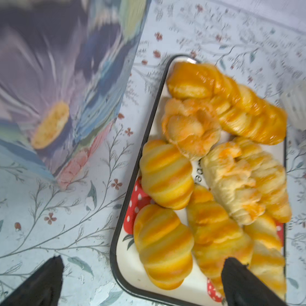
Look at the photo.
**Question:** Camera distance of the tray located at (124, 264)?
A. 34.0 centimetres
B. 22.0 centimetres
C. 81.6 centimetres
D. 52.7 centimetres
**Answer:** B

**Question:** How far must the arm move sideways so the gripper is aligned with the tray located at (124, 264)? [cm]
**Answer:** Left: 1.9 centimetres.

